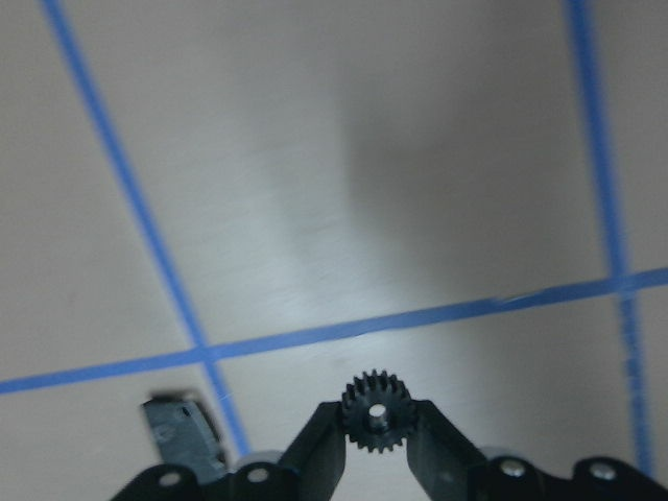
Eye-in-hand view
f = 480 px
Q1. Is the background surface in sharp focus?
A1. No, the surface and its lines look blurry.

Q2. Who's closer to the camera, the surface at <255, 391> or the small black gear seen at <378, 415>? Answer in a sentence.
A2. The small black gear seen at <378, 415> sits closer.

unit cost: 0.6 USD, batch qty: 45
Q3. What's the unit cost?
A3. The unit cost is 0.6 USD.

Q4. How far away does the surface at <43, 313> sit from the point where this was shot? Answer in a sentence.
A4. That's 30.1 cm.

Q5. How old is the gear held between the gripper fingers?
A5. I can't tell its age from the photo.

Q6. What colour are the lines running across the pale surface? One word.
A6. Blue

